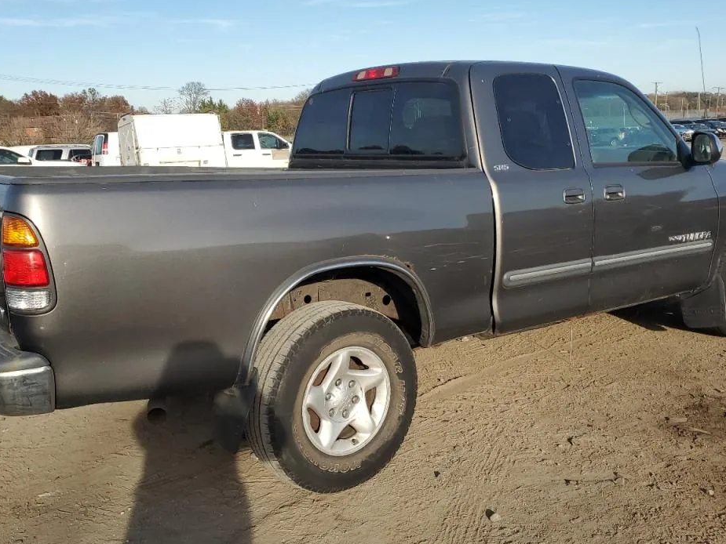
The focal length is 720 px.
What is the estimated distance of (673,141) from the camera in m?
4.80

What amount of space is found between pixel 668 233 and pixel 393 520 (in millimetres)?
2695

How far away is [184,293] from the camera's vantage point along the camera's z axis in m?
2.80

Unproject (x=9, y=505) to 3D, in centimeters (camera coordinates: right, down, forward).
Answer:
(-163, 108, 332)

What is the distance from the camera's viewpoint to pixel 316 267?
314 cm

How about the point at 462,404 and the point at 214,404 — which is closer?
the point at 214,404

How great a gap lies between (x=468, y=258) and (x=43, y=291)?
199 centimetres

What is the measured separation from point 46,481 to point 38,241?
157cm

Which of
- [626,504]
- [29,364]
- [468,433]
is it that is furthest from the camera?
[468,433]

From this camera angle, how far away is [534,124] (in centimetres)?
408

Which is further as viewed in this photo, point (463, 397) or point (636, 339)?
point (636, 339)

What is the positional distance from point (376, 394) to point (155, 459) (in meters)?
1.23

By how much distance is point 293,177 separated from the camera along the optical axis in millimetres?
3106

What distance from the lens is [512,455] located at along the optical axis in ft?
12.0

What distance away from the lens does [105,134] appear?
22.5 m

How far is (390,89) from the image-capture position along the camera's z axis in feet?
14.2

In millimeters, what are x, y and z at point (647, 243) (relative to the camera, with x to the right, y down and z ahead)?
(1775, -178, 4488)

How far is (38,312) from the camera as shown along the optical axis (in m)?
2.59

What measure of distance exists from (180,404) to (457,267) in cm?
194

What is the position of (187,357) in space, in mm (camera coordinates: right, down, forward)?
(-704, 346, 2905)

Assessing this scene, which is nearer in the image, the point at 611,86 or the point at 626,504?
the point at 626,504

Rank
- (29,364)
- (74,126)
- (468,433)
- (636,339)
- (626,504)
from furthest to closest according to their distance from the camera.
(74,126)
(636,339)
(468,433)
(626,504)
(29,364)

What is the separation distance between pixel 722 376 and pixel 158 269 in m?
3.74
